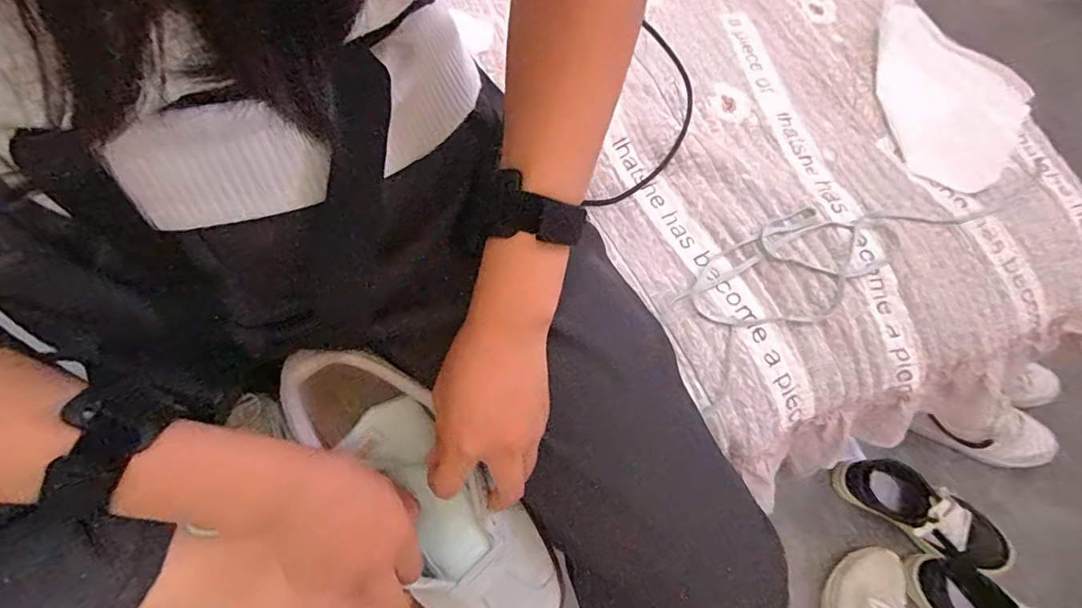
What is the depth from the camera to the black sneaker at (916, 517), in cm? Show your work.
Edges: (840, 463), (1005, 570)
Real size parallel to the image plane ≈ 29.4 cm
Size in pixels = √((1005 − 840)² + (570 − 463)²) = 197 px
Focal length ≈ 520 px
Distance from the camera = focal length × real size / size in pixels = 520 × 29.4 / 197 = 77.6 cm
